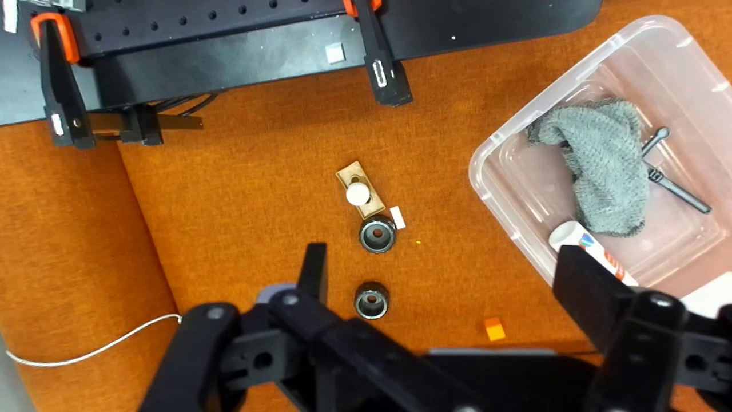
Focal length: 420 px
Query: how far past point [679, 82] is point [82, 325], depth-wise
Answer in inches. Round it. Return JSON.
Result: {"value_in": 7}
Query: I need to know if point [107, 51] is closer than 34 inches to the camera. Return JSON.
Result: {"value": true}
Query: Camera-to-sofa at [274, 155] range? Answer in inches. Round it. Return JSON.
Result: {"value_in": 27}
